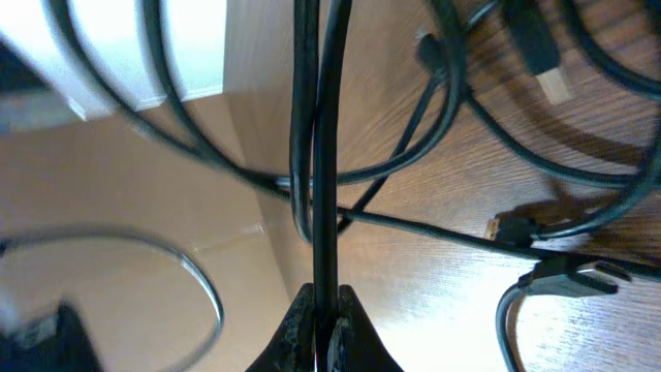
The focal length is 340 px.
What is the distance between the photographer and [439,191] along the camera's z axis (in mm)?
226

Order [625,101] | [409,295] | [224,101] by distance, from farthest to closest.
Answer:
[224,101] → [409,295] → [625,101]

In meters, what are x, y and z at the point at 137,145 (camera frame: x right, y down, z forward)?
(-0.498, -0.103, 0.875)

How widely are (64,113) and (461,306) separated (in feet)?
3.266

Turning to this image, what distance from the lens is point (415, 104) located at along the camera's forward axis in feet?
0.729

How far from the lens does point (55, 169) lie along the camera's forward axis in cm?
79.9

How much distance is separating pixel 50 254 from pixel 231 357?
48.9 centimetres

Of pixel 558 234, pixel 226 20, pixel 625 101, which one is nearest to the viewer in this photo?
pixel 625 101

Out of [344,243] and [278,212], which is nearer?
[344,243]

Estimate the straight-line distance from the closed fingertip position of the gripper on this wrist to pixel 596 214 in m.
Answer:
0.121

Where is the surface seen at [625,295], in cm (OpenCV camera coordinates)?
(12.3, 4.6, 13.7)

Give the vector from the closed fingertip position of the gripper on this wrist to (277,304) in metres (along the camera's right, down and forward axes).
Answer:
(-0.138, 0.293, 0.822)

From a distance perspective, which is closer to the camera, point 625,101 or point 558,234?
point 625,101

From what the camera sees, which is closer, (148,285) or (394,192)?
(394,192)

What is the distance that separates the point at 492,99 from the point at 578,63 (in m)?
0.043

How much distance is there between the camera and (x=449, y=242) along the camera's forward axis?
0.759ft

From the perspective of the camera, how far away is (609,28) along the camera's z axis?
4.62 inches

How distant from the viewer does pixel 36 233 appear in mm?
758

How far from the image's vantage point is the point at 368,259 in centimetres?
36.6

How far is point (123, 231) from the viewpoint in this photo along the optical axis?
82.1 cm

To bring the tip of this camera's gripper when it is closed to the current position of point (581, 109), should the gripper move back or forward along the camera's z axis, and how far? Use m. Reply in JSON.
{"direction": "forward", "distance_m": 0.038}

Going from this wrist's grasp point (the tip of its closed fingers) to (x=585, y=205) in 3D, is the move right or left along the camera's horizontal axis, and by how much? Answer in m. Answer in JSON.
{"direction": "right", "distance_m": 0.110}

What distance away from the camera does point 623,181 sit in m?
0.126

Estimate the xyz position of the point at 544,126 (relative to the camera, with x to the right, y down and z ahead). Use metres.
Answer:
(0.096, -0.026, 0.148)

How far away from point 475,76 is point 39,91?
3.373ft

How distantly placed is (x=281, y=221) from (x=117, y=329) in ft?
1.554

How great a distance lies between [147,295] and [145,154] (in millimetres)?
356
